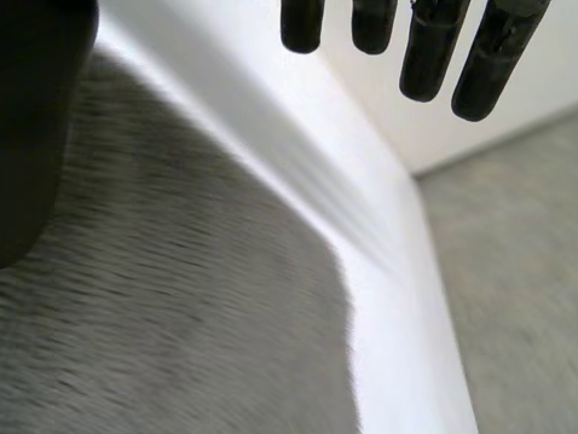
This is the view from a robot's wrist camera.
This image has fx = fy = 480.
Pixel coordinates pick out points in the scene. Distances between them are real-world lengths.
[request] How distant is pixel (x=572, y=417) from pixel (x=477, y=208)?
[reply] 14.3 inches
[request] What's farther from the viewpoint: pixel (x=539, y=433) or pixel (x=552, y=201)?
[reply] Pixel (x=552, y=201)
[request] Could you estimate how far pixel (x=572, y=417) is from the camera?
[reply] 24.1 inches
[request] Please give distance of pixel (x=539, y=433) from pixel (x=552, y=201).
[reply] 14.1 inches
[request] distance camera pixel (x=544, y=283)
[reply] 28.2 inches
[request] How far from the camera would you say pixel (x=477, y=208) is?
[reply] 33.5 inches
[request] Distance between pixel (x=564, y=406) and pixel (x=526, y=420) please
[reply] 2.0 inches
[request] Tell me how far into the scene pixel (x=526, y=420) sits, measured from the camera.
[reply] 25.2 inches
